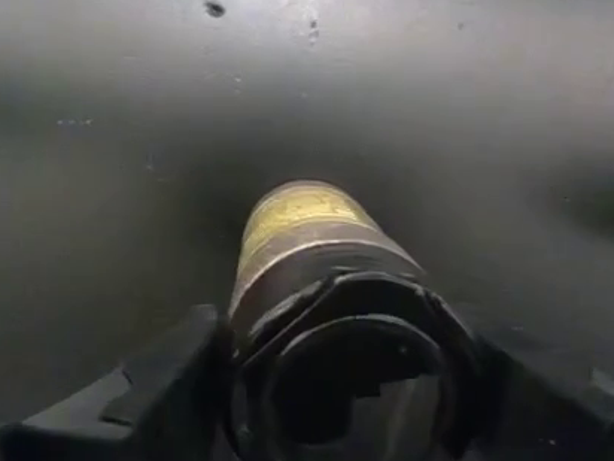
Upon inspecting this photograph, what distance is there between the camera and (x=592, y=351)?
20.2 cm

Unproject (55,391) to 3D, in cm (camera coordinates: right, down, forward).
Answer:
(-10.2, 6.6, 19.0)

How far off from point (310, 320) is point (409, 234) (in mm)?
107

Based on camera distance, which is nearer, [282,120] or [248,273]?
[248,273]

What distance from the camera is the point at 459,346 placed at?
0.088 metres

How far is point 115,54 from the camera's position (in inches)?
6.31

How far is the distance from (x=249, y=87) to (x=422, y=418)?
0.122 meters

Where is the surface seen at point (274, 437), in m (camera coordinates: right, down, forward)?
(-0.006, 0.038, 0.086)

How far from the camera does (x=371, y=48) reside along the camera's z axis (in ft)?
0.545

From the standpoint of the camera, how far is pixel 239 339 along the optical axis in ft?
0.285

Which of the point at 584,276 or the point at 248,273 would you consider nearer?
the point at 248,273

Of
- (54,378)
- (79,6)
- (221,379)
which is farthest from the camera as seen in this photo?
(54,378)

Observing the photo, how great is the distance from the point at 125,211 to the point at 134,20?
65 mm

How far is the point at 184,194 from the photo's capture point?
6.84 inches

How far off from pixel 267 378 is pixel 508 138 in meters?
0.136

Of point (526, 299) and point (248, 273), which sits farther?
point (526, 299)

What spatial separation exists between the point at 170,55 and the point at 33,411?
0.497ft

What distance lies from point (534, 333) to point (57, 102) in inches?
7.90

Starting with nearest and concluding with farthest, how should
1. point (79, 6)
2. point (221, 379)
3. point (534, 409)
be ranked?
point (534, 409), point (221, 379), point (79, 6)

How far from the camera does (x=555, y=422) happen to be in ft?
0.219

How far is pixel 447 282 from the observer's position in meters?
0.190

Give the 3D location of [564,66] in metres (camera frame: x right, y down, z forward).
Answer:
(0.089, -0.057, 0.172)

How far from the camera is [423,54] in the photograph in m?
0.168
